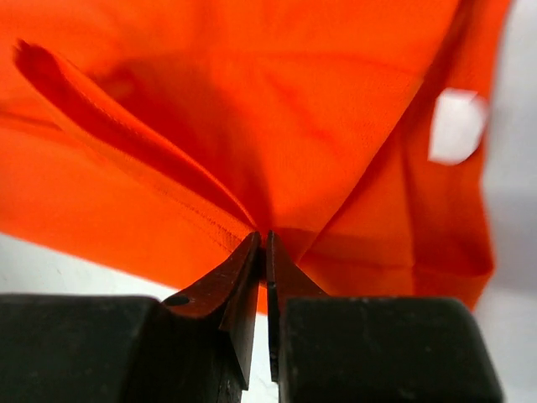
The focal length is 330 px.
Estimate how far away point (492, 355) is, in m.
0.159
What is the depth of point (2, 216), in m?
0.302
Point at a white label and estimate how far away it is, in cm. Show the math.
Pixel: (457, 126)
Edges: (452, 164), (464, 90)
Span in pixels = √((464 − 452)² + (164 − 90)²) = 75 px
True span ≈ 2.9 cm
Distance from the camera = focal length × true span ÷ span in pixels = 330 × 2.9 ÷ 75 = 12.8 cm
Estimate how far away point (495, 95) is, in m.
0.128
